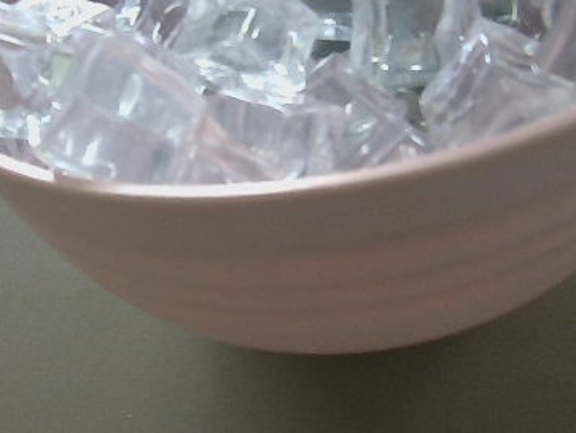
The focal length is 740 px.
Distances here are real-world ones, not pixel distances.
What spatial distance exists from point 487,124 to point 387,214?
0.050 m

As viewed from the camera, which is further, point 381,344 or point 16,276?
point 16,276

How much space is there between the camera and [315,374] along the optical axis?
237 mm

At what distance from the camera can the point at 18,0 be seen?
20.5cm

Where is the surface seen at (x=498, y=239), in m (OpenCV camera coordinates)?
(0.038, 0.004, 0.136)

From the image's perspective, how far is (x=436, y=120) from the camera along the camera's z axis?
0.556 ft

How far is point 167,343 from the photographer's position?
25.0 cm

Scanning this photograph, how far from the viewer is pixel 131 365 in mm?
248

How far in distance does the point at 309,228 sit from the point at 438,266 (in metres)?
0.028

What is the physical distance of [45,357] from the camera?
255 mm

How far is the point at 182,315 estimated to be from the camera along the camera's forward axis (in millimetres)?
164

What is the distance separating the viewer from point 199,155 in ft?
0.539

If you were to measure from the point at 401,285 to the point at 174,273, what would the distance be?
0.043 metres

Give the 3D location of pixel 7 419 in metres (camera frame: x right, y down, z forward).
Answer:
(-0.095, 0.069, 0.246)

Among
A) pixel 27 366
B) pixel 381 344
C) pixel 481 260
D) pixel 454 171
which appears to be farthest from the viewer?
pixel 27 366

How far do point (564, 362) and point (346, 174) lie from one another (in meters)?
0.140

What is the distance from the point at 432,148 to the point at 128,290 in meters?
0.074

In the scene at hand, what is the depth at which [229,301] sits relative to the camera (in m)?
0.148

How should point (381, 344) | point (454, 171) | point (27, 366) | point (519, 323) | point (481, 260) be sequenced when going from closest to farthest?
point (454, 171) → point (481, 260) → point (381, 344) → point (519, 323) → point (27, 366)

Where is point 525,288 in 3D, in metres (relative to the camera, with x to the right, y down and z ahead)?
(0.050, 0.015, 0.159)

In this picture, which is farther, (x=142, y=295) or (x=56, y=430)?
(x=56, y=430)

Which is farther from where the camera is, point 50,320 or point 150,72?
point 50,320
